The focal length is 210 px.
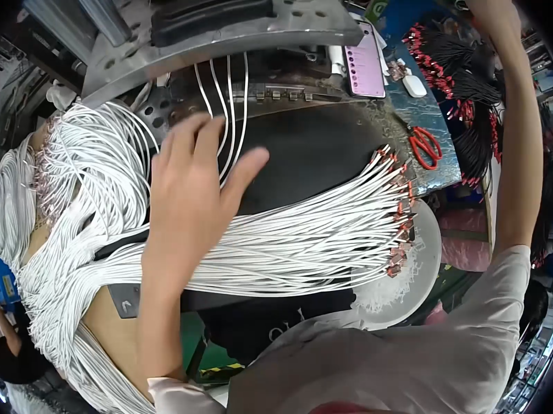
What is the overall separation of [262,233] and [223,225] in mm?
88

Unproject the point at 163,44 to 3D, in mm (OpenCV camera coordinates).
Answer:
(-94, -142, 122)

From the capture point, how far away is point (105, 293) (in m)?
0.260

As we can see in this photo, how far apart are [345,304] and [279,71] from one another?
0.553 metres

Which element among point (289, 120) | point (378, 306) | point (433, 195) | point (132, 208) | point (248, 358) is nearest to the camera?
point (132, 208)

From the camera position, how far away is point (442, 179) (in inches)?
12.80

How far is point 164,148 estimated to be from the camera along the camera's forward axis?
184 millimetres

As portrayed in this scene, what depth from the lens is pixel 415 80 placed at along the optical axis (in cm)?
31.2

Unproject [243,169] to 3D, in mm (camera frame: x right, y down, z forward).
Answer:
(-30, -34, 189)

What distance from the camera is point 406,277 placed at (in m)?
0.756

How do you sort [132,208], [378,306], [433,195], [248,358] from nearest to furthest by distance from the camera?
[132,208], [248,358], [378,306], [433,195]

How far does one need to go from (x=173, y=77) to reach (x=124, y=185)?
0.197 meters

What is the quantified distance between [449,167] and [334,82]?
0.292 meters

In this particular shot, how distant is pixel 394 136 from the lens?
12.46 inches

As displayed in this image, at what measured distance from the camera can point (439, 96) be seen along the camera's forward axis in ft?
1.384

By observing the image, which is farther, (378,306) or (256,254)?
(378,306)

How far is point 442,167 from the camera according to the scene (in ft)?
1.076

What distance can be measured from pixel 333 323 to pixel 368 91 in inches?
19.96

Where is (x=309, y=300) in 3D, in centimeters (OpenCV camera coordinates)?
(9.4, 26.1, 55.2)

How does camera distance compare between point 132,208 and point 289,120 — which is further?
point 289,120

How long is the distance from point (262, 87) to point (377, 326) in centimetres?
87.0

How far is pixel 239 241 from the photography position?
266 mm

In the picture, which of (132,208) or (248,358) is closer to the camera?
(132,208)
